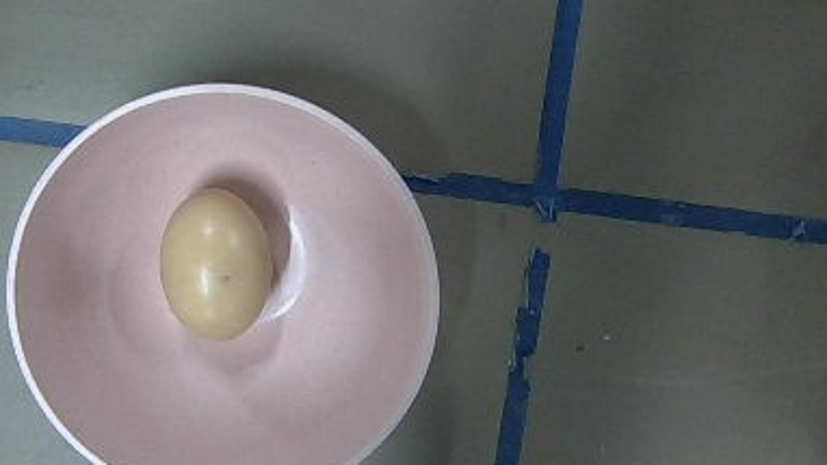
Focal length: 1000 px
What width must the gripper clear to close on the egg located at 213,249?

Approximately 4.0 cm.

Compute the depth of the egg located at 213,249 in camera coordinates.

Approximately 36.1 cm.

